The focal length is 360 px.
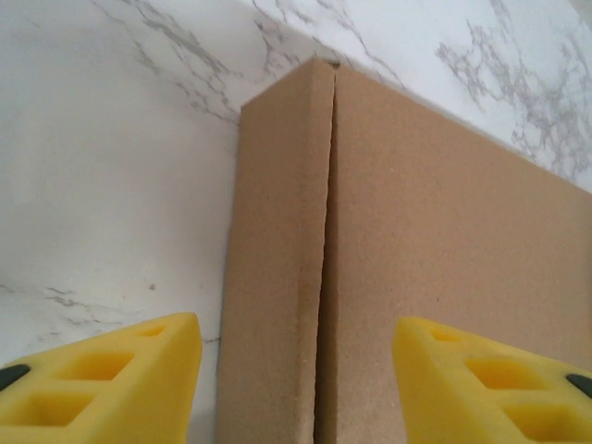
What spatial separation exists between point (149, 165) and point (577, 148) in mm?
472

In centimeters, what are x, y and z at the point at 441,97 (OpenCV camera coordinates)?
(9.9, -8.3, 24.3)

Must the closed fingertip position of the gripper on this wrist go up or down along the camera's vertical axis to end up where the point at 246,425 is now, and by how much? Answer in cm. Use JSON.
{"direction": "down", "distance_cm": 3.9}

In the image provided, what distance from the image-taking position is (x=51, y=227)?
0.358 ft

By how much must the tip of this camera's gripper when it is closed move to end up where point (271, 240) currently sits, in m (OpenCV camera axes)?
(-0.009, -0.023, 0.024)

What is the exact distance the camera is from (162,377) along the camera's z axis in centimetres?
7.0

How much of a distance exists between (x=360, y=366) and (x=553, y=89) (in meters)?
0.40

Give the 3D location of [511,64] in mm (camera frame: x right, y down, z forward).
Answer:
(188, -136, 312)

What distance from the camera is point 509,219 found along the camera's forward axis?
0.602 feet

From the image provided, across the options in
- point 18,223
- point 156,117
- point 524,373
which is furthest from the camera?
point 156,117

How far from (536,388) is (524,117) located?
332 millimetres

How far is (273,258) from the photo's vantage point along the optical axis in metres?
0.12

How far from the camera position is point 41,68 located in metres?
0.11

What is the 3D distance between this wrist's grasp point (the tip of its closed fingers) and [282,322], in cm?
1.6

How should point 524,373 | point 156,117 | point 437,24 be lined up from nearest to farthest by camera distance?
point 524,373 → point 156,117 → point 437,24

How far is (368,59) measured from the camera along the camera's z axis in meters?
0.20

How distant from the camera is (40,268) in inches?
4.21

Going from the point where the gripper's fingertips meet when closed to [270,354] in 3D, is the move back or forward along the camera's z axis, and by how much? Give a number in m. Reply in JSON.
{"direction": "forward", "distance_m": 0.018}

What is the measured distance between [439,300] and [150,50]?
0.14 m

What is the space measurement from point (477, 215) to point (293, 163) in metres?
0.10

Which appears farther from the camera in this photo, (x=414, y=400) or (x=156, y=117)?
(x=156, y=117)

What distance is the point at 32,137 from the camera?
10.7 cm

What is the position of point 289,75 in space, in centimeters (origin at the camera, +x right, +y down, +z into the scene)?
(-0.2, -4.8, 12.0)

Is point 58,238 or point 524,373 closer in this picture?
point 524,373

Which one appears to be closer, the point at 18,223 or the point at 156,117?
the point at 18,223

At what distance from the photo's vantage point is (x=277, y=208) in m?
0.12

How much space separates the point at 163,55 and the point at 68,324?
97mm
